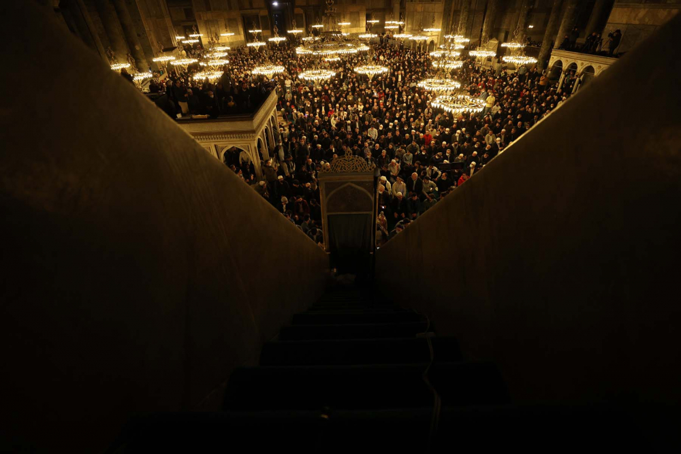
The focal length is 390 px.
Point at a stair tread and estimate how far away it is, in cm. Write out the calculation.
Position in the image: (361, 386)
Edge pixels: (226, 388), (502, 382)
Size in the image = √((502 - 226)² + (388 - 382)²) = 276 px
Physical size ≈ 100.0 cm
Distance = focal length · physical size / size in the image = 390 · 100.0 / 276 = 141.3 cm
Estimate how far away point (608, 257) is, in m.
1.263
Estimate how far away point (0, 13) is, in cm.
113.8
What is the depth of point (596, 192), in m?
1.283
